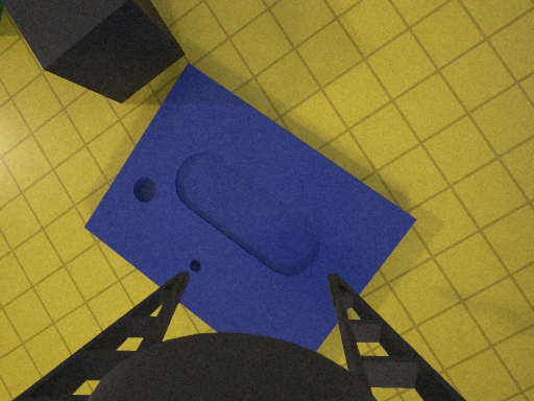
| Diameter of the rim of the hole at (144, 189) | 1.6 centimetres |
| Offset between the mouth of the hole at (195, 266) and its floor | 0.6 centimetres |
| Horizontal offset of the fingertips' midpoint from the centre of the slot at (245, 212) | 3.1 centimetres |
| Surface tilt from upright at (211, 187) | 90 deg |
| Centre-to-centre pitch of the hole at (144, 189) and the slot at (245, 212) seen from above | 6.7 centimetres |
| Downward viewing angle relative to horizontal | 81 deg |
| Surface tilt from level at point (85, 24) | 0 deg |
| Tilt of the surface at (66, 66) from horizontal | 90 deg |
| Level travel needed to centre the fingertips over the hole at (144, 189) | 9.2 centimetres |
